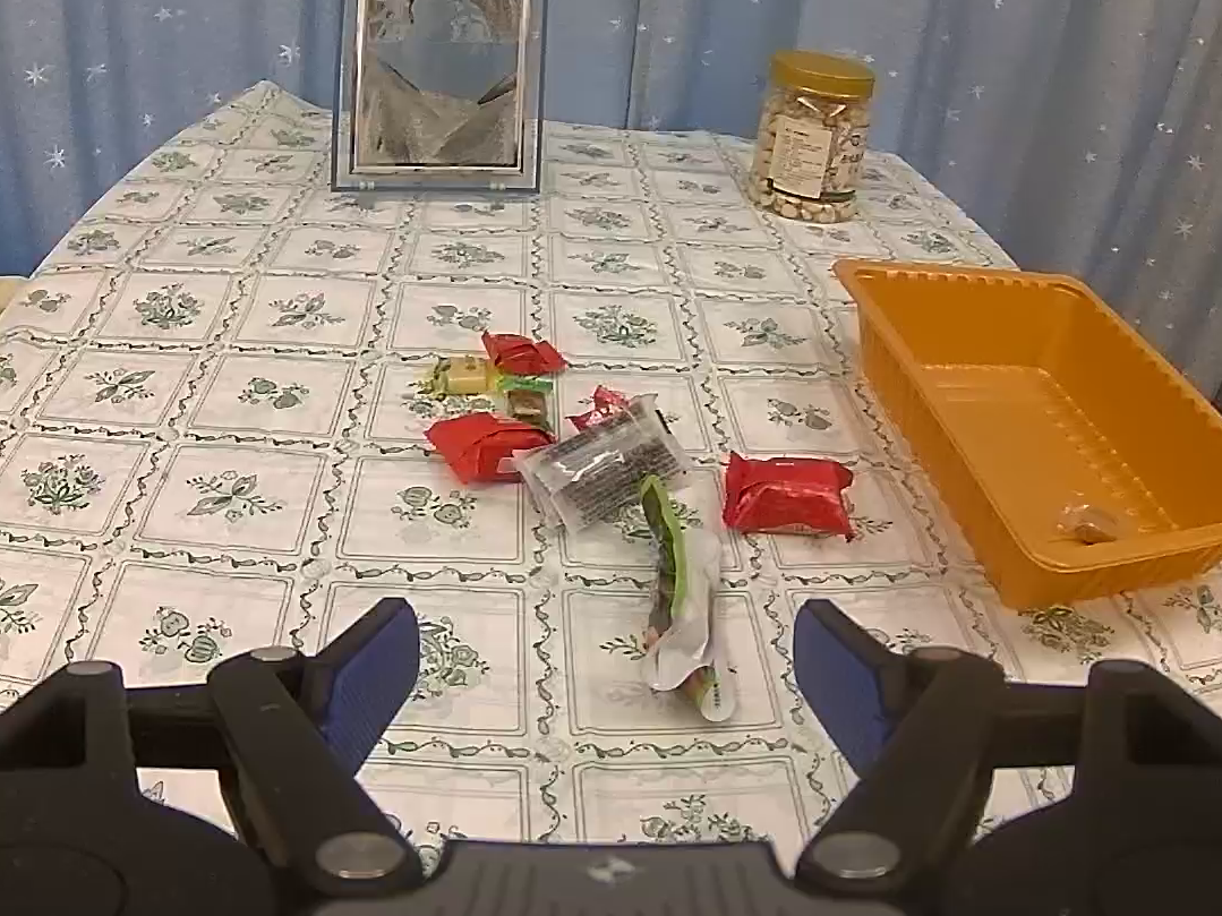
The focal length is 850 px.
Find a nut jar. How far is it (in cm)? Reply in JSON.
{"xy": [815, 103], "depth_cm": 68.1}
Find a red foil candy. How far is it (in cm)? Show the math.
Pixel: (514, 353)
Endpoints: (488, 353), (563, 357)
Size in pixels = √((563 - 488)² + (357 - 353)²) = 75 px
Real size ≈ 4.6 cm
Distance = focal length × real size / size in pixels = 850 × 4.6 / 75 = 52.1 cm
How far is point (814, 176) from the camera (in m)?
0.70
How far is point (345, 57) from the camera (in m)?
0.63
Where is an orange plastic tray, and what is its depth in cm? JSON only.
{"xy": [1030, 400], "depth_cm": 53.1}
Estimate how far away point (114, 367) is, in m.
0.45
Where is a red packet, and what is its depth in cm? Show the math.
Pixel: (797, 496)
Endpoints: (725, 490), (843, 499)
Size in pixels = √((843 - 725)² + (499 - 490)²) = 118 px
Real size ≈ 5.6 cm
Distance = focal length × real size / size in pixels = 850 × 5.6 / 118 = 40.3 cm
